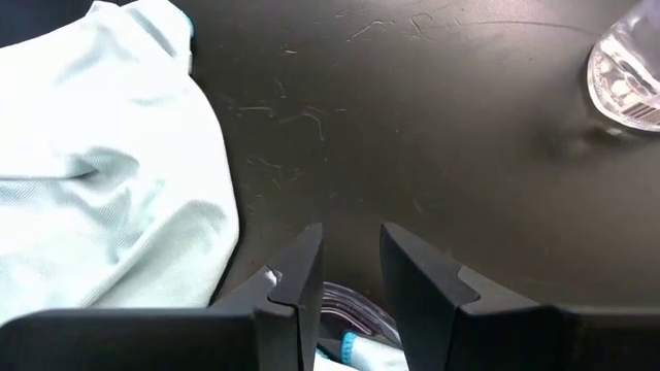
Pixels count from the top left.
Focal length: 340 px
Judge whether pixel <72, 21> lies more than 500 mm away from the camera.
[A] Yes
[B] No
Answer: [B]
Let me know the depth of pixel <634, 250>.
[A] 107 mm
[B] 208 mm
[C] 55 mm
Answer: [B]
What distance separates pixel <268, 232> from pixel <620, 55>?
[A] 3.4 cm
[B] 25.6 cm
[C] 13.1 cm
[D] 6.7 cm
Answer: [B]
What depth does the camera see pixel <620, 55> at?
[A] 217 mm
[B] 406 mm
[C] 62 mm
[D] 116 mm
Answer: [A]
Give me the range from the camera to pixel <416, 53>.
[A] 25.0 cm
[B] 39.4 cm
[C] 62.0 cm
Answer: [A]
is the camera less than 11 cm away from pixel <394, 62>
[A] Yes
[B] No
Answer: [B]
